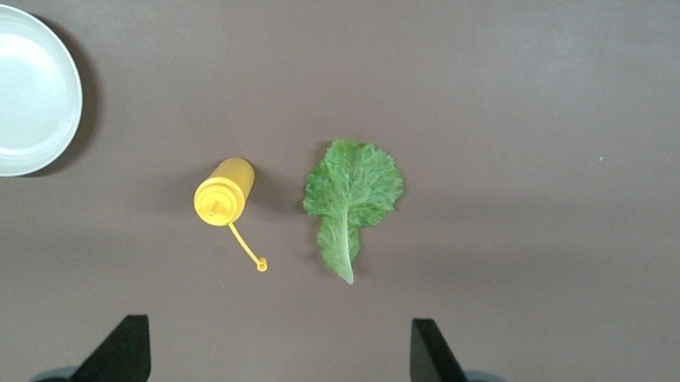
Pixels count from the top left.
### If a tool must reach the green lettuce leaf from the side not facing the yellow squeeze bottle at pixel (222, 195), is that right or left, from the camera's view?
right

### Suppose two grippers wait at opposite side edges of the image. Which one, right or left, has the longer reach to the yellow squeeze bottle at pixel (222, 195)?
right

